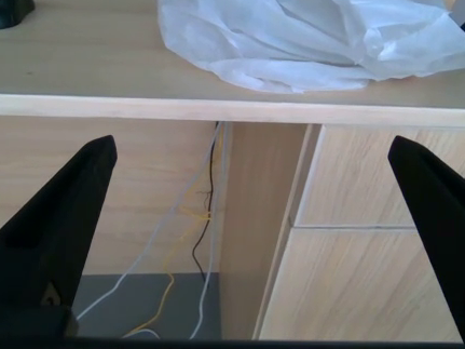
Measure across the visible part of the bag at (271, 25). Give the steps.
Actual span ≈ 24.4 cm
Edges: (160, 25), (456, 25)
Apparent span = 456 - 160 = 296 px
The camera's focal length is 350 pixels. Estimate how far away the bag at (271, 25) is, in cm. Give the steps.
Depth = focal length × actual span / apparent span = 350 × 24.4 / 296 = 28.9 cm
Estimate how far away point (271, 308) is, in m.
0.49
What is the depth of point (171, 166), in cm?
87.8
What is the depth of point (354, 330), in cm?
54.4
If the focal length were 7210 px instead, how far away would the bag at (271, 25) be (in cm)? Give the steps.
Depth = focal length × actual span / apparent span = 7210 × 24.4 / 296 = 594.3 cm
